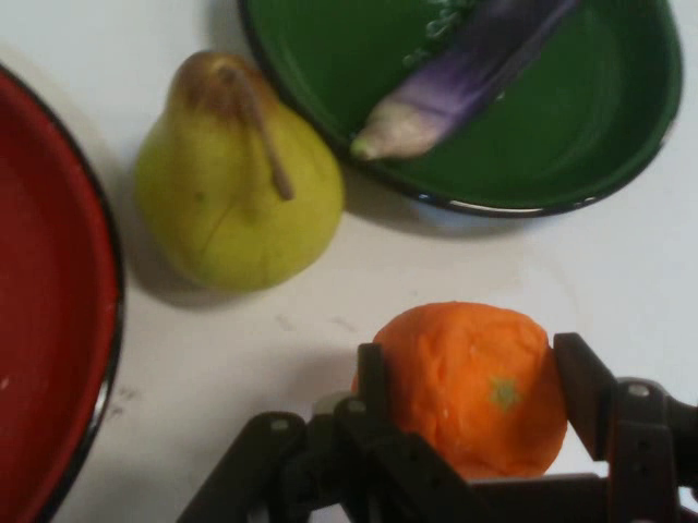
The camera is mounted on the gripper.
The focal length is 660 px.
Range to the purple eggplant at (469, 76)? Roughly 284 millimeters from the viewpoint.
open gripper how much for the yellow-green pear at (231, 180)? I'd put it at 70 millimeters.
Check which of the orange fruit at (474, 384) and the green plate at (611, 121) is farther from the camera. The green plate sits farther back.
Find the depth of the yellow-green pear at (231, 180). I'd estimate 204 millimeters.
